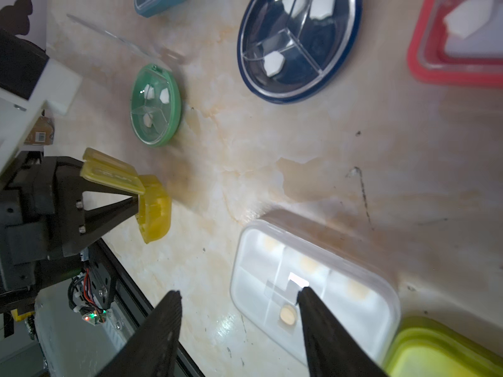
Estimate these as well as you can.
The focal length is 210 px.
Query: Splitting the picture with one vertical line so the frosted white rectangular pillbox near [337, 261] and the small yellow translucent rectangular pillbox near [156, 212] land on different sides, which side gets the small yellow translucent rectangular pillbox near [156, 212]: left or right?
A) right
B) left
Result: B
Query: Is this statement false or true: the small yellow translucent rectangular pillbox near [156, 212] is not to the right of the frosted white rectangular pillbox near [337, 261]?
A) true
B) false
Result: A
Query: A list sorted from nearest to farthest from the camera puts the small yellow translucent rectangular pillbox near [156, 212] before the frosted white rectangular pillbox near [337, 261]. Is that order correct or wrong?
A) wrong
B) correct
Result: A
